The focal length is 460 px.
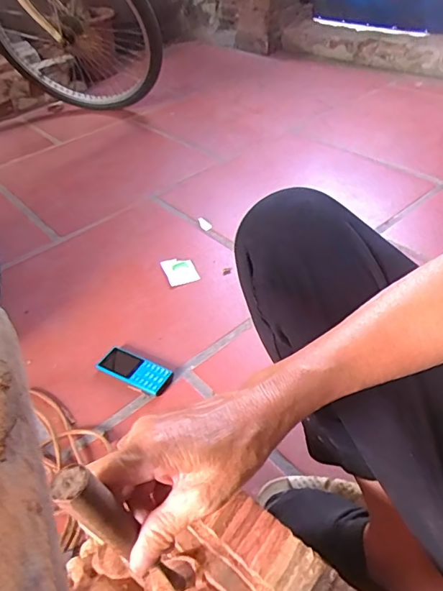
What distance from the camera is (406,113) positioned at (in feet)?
4.835

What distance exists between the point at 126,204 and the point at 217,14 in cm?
172.9

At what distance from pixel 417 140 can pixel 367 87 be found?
49.5 cm

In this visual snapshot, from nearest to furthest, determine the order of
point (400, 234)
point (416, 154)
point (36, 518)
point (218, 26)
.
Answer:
point (36, 518) < point (400, 234) < point (416, 154) < point (218, 26)

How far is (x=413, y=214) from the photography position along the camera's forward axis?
3.433 feet

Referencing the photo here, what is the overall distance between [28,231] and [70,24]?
679mm

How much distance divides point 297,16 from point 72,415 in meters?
2.105

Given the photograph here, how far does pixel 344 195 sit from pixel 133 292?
0.578 meters

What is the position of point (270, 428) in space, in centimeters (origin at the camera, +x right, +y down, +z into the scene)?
(3.1, 8.3, 28.9)

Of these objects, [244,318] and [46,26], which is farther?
[46,26]

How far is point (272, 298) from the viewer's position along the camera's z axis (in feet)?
1.283

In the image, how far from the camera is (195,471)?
0.273 meters

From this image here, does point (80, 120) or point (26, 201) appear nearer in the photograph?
point (26, 201)

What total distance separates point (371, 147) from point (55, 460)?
45.25 inches

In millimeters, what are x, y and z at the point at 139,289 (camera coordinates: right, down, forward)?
(-164, -12, 928)

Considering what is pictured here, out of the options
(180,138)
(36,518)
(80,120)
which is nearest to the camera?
(36,518)

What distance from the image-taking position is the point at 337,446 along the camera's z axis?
44.2 cm

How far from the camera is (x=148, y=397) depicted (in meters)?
0.725

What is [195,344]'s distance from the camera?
31.70 inches

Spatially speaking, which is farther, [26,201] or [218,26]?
[218,26]

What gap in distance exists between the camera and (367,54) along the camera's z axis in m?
1.880

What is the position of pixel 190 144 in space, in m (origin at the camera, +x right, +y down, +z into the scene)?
(-0.092, -0.457, 1.400)

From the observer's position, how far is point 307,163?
4.224 ft
